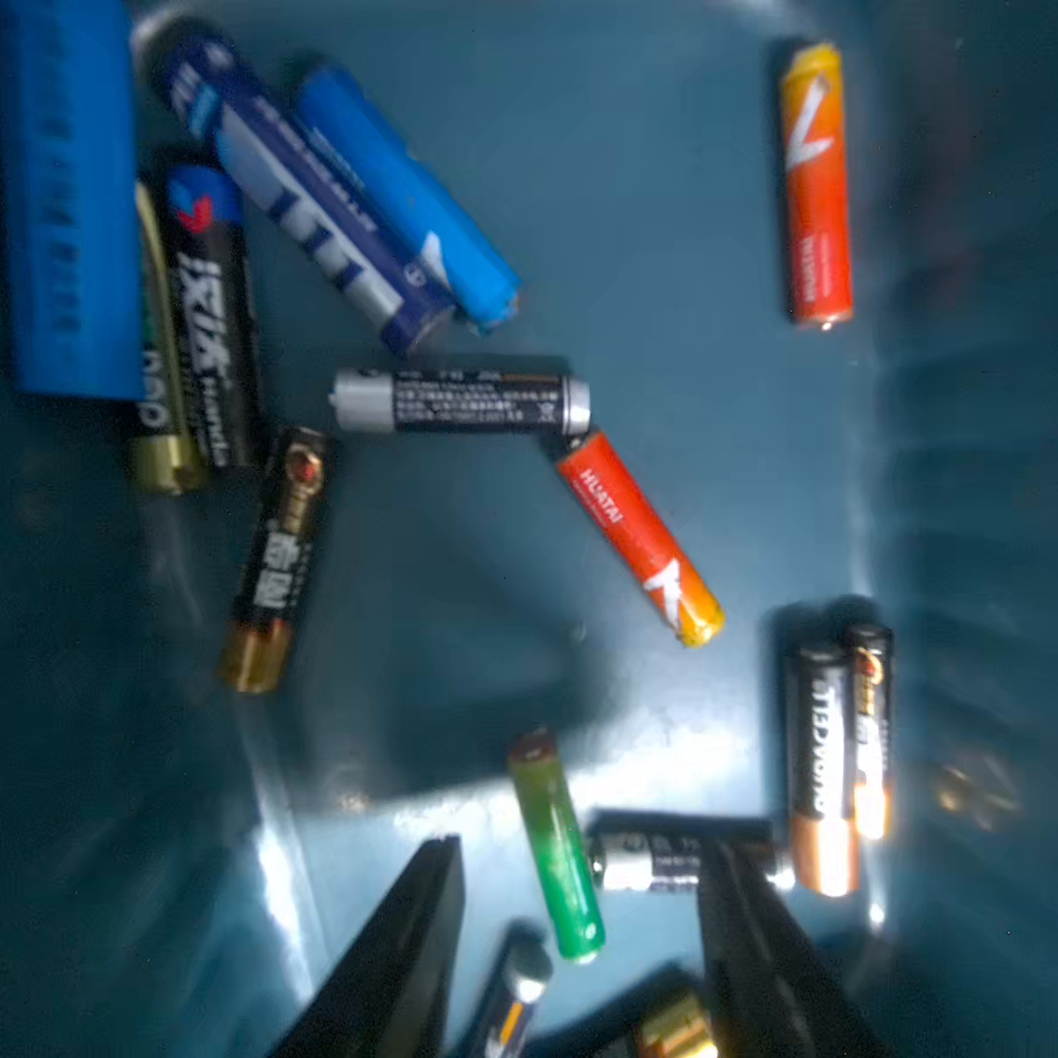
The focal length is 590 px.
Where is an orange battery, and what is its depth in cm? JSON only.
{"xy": [596, 475], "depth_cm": 10.8}
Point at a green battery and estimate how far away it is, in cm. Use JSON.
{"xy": [538, 773], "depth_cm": 11.4}
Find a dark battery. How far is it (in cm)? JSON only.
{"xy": [202, 196], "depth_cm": 9.0}
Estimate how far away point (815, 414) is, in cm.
12.2
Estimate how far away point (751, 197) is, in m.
0.114
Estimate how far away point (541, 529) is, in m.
0.115
